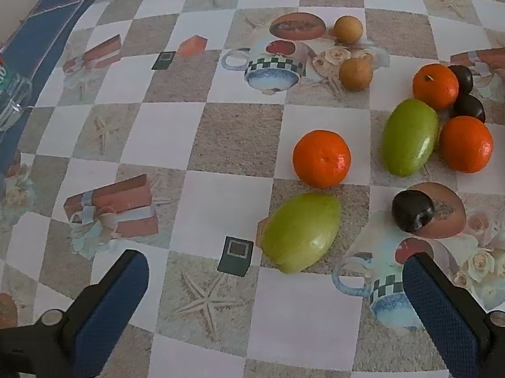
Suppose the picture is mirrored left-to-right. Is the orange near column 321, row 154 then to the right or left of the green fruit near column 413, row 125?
Right
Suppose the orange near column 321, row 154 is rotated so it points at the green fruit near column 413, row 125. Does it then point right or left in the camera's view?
Right
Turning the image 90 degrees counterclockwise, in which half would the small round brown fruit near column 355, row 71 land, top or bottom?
Top
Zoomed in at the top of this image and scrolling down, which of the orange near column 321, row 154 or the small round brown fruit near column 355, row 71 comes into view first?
The small round brown fruit
